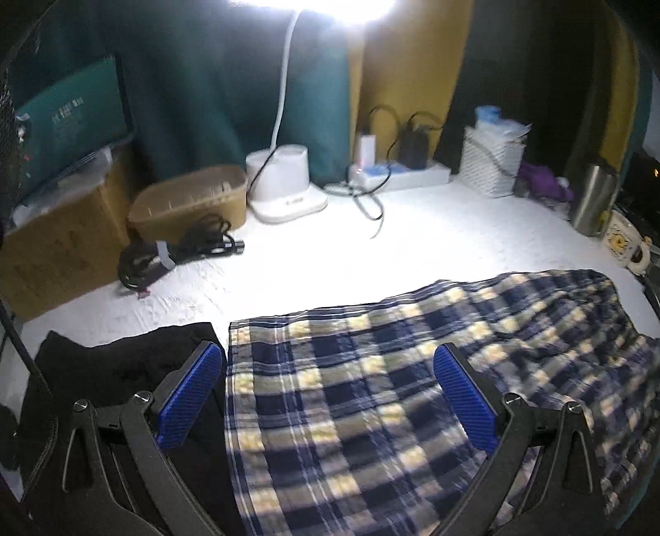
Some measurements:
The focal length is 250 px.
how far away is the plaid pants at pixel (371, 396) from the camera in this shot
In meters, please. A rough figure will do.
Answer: 0.16 m.
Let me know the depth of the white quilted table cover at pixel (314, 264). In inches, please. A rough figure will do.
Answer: 10 in.
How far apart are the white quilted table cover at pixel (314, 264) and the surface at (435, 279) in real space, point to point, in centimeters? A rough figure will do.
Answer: 13 cm.
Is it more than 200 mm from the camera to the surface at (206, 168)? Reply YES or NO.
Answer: YES.
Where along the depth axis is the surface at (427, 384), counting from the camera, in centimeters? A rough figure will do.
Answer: 16 cm.
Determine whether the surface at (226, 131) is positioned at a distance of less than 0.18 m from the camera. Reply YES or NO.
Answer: NO.
